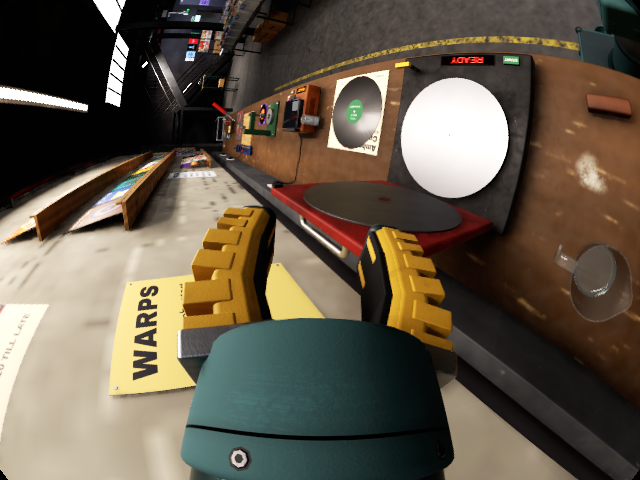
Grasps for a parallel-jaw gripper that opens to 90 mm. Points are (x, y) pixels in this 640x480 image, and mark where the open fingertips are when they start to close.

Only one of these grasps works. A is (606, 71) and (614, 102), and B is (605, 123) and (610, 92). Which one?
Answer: B

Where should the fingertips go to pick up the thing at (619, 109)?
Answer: [[604, 91], [610, 125]]

